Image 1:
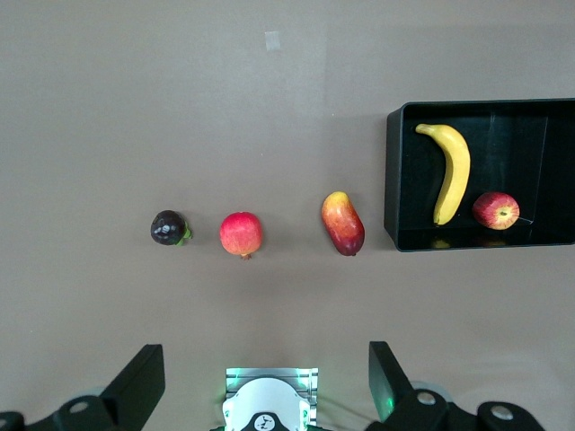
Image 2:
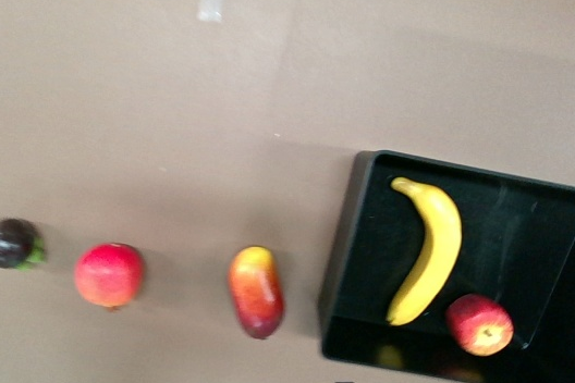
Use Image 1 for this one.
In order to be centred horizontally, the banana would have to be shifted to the left.
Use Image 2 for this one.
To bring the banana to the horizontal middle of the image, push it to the left.
